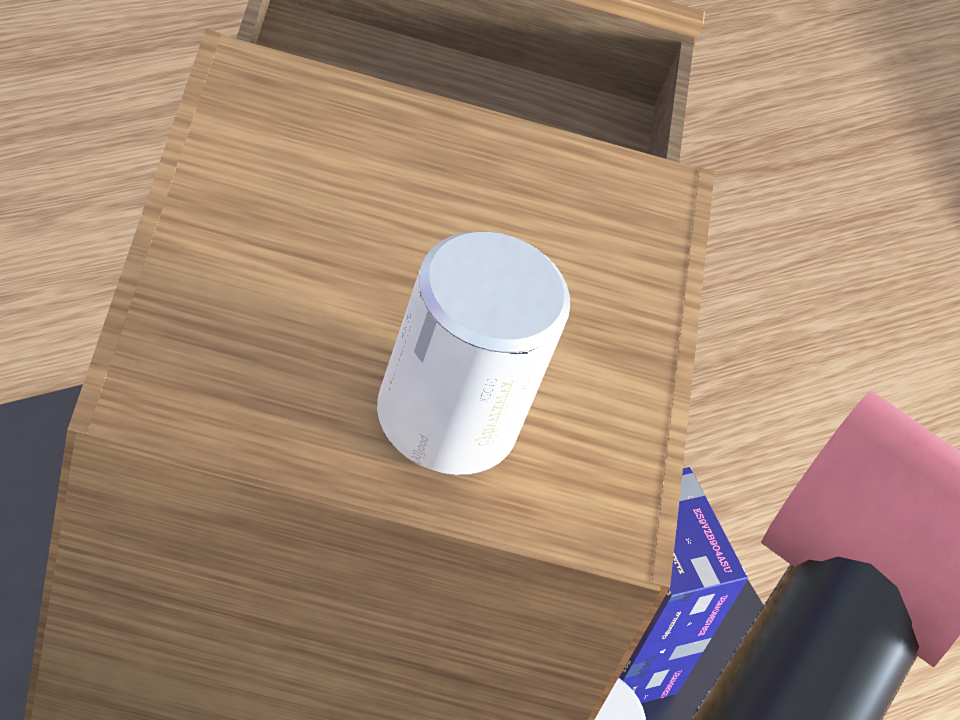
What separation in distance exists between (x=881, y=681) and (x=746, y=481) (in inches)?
70.37

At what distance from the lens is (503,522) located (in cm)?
108.1

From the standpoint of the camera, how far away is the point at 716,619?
58.41 inches

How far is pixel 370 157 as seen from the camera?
1213mm

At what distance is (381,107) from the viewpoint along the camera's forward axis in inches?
48.77

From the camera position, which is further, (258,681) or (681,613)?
(681,613)

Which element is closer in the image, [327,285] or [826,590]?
[826,590]

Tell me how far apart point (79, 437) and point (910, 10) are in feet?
8.215

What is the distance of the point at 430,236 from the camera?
1187 millimetres

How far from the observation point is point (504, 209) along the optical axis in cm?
121.2

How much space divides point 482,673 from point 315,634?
9.2cm

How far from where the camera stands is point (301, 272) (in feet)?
3.771

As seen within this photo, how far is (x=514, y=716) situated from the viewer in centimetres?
118.8

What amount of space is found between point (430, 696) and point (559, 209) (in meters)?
0.281

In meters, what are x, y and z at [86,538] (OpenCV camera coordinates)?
(-0.203, 0.092, 1.116)

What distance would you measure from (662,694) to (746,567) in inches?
41.92

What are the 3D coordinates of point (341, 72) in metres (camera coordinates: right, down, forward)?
(-0.080, -0.166, 1.249)

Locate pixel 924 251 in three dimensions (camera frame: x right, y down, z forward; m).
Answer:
(0.618, -0.151, 3.014)

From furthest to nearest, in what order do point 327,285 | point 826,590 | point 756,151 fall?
point 756,151 > point 327,285 > point 826,590

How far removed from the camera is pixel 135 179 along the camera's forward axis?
275.4 centimetres

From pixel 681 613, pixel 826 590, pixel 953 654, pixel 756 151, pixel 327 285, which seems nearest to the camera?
pixel 826 590

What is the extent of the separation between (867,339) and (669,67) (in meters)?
1.554

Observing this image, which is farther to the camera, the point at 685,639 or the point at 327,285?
the point at 685,639
